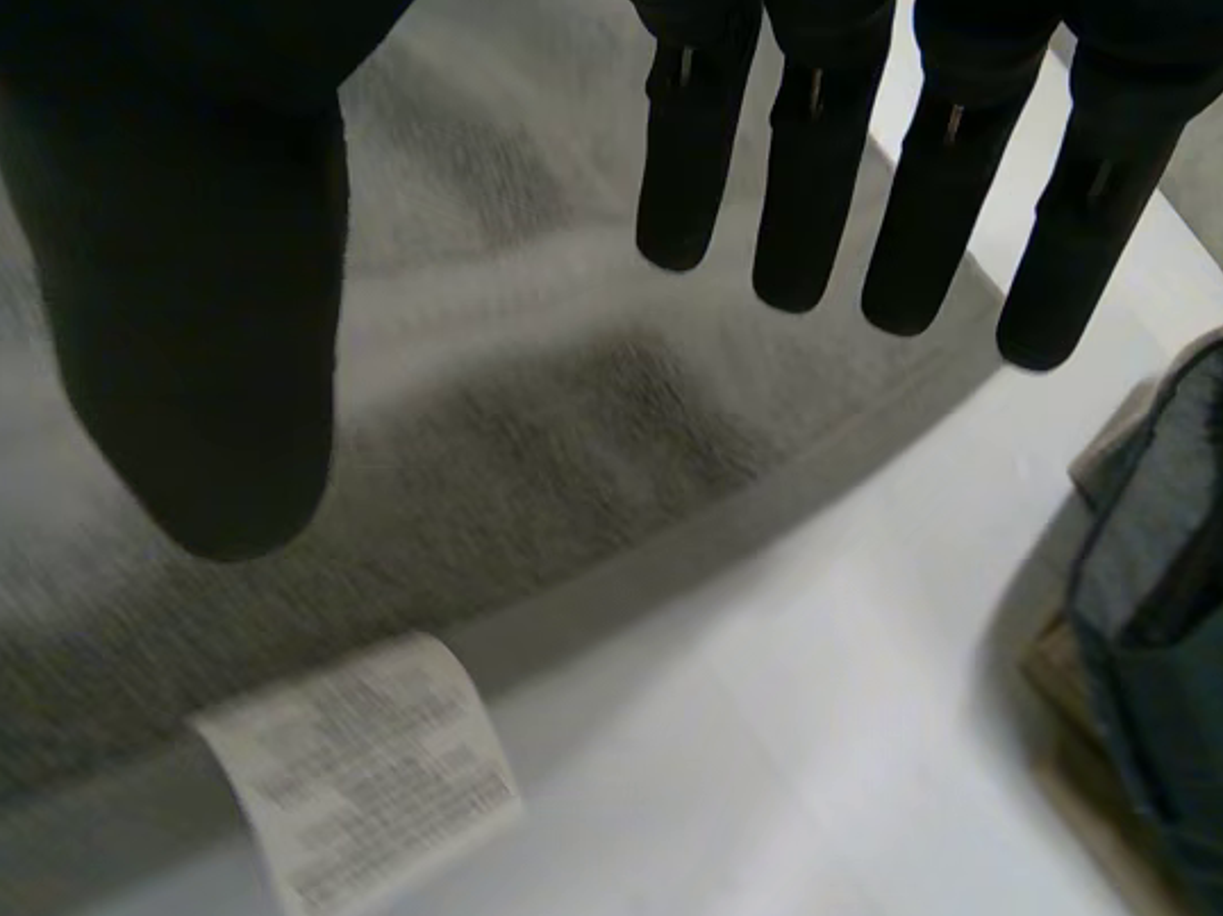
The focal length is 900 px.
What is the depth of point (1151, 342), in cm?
45.5
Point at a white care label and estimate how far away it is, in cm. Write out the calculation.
Pixel: (369, 773)
Opposite edges: (254, 836), (491, 725)
Size in the image = √((491 − 254)² + (836 − 725)²) = 262 px
True size ≈ 5.0 cm
Depth = focal length × true size / size in the image = 900 × 5.0 / 262 = 17.2 cm
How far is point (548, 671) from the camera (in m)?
0.205
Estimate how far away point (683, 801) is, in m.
0.209
